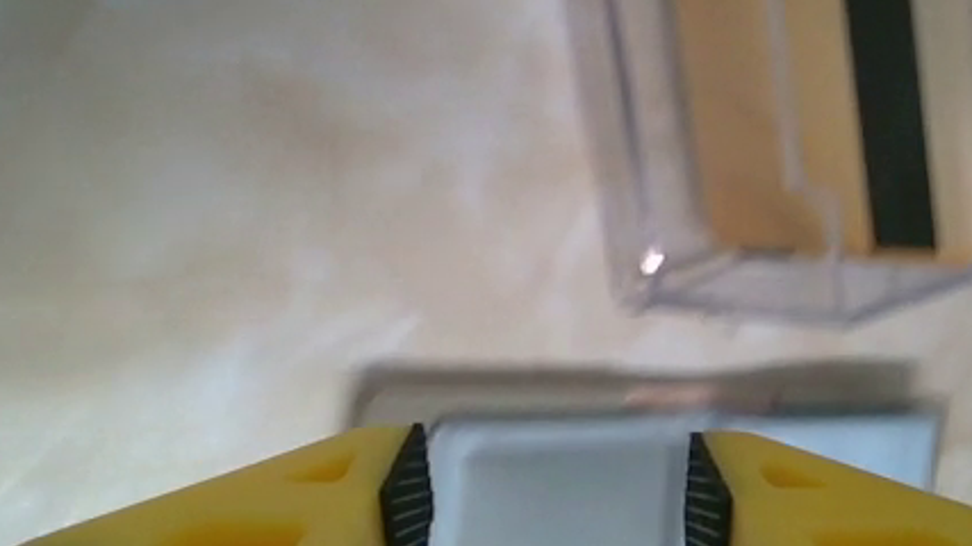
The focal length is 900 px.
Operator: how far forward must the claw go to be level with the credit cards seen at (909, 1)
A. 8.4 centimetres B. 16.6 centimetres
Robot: A.
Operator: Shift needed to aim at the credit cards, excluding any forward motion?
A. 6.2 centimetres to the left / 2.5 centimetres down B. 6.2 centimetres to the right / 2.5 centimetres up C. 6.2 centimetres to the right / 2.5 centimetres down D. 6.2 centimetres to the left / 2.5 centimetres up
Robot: B.
